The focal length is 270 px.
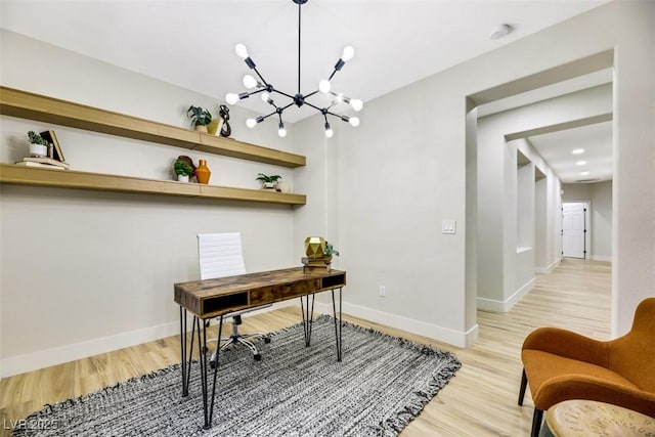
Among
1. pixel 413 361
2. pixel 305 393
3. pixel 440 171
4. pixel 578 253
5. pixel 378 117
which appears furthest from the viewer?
pixel 578 253

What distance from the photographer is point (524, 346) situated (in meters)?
1.65

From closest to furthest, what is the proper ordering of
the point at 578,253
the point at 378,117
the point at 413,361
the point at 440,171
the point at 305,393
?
the point at 305,393 → the point at 413,361 → the point at 440,171 → the point at 378,117 → the point at 578,253

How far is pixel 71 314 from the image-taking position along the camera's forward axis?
7.72 ft

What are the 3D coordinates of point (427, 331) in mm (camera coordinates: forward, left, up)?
(2824, -1044, -1178)

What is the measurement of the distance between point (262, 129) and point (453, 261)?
294 centimetres

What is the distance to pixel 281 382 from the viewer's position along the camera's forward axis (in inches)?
79.2

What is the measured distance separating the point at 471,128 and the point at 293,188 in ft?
8.11

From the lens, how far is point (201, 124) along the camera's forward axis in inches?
118

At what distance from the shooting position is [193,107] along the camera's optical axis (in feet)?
9.87

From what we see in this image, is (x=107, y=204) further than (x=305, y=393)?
Yes

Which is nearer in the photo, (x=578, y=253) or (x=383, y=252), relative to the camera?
(x=383, y=252)

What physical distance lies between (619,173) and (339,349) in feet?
7.85

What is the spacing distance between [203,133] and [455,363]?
130 inches

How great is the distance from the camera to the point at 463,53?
2471 mm

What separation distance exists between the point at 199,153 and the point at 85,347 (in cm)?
217

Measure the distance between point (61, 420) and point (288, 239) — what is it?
278 cm

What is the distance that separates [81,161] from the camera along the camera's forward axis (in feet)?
7.99

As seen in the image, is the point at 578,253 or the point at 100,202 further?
the point at 578,253

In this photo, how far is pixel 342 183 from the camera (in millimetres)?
3662

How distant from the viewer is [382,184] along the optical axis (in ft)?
10.6

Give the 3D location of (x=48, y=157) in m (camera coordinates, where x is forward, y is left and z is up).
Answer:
(2.17, 2.24, 0.49)

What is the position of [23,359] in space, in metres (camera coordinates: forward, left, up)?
(2.13, 2.41, -1.12)
